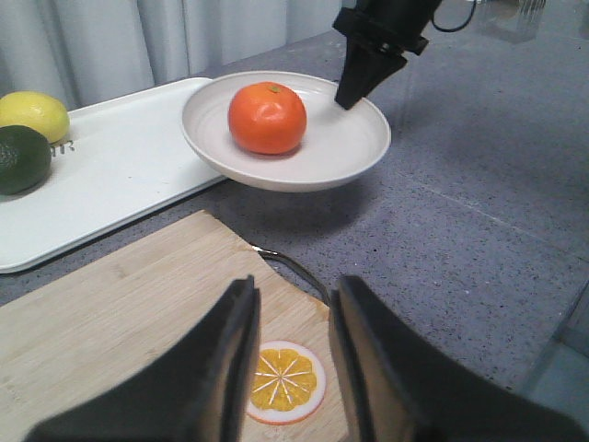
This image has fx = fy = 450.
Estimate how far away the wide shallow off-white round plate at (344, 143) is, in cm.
40.9
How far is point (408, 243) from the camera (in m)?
0.419
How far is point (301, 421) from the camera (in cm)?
27.2
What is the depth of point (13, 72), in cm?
60.0
